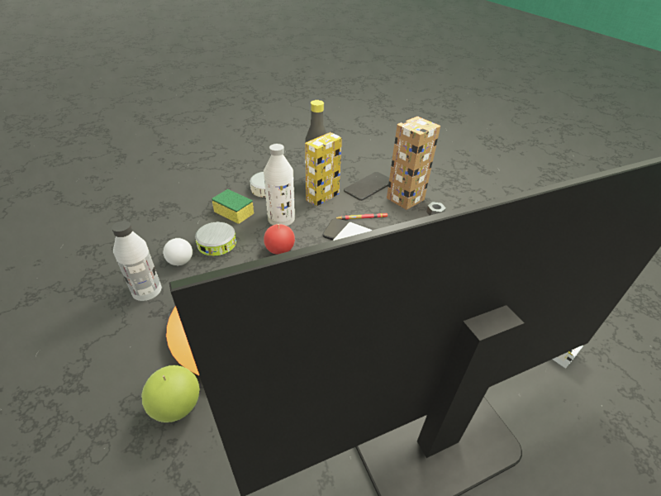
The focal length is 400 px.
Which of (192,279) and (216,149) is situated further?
(216,149)

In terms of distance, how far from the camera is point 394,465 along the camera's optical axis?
54.2 cm

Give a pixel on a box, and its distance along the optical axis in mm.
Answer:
(411,161), 937 mm

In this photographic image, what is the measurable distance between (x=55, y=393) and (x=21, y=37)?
241.1 centimetres

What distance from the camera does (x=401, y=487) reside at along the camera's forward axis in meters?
0.521

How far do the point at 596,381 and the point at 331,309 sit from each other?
1.965 feet

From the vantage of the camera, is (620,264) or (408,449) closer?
(620,264)

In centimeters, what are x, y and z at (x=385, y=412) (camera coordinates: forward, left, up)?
(45.9, -6.4, -19.1)

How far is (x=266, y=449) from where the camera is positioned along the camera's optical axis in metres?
0.393

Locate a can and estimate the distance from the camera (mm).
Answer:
(216, 239), 855 mm

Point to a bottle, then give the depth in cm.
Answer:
(135, 262), 70.3 cm

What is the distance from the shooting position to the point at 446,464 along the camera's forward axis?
544 millimetres

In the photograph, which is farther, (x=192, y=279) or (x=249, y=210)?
(x=249, y=210)

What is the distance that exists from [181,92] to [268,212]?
97.5cm

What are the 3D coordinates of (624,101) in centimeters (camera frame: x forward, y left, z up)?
(166.8, -123.8, 61.8)

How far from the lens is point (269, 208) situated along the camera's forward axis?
929 mm

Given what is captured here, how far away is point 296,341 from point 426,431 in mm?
325

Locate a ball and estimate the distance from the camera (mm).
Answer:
[178,251], 804 mm

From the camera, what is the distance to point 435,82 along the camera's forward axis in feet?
5.856

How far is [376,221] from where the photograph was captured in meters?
0.977

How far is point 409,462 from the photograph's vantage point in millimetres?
545
